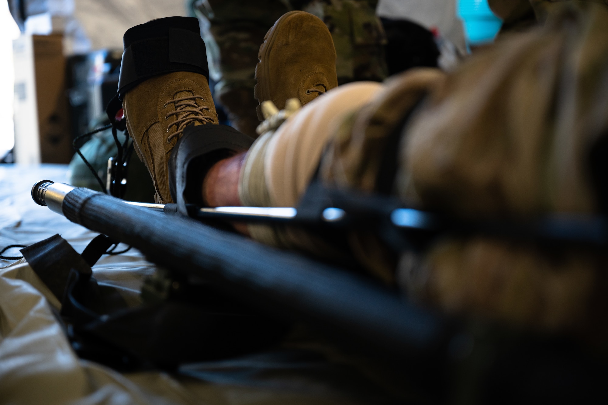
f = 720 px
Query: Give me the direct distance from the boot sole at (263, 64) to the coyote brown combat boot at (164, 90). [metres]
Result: 0.165 metres
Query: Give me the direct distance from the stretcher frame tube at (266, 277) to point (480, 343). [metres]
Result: 0.189 metres
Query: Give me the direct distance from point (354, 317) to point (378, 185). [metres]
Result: 0.121 metres
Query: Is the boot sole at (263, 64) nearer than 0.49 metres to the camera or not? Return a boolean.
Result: False
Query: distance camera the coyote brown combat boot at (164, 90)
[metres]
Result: 1.062 metres
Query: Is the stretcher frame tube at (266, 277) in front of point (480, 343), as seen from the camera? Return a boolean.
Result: False
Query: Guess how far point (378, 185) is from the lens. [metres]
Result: 0.625 metres
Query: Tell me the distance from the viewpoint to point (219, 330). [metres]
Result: 0.696 metres
